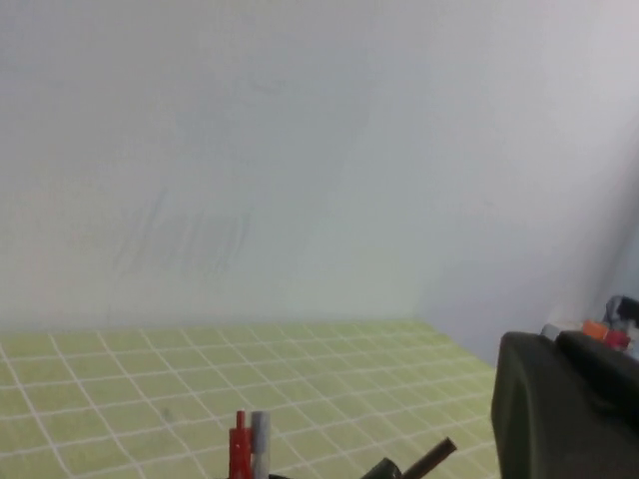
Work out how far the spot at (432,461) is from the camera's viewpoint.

It's about 11.0in away.

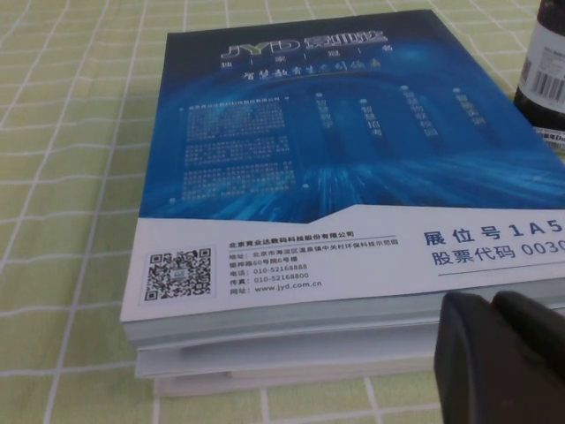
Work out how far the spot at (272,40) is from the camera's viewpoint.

It's about 15.5in away.

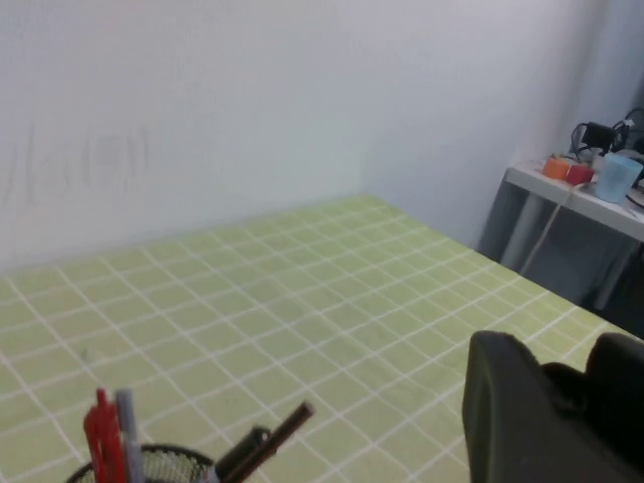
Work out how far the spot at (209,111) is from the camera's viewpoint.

It's about 26.5in away.

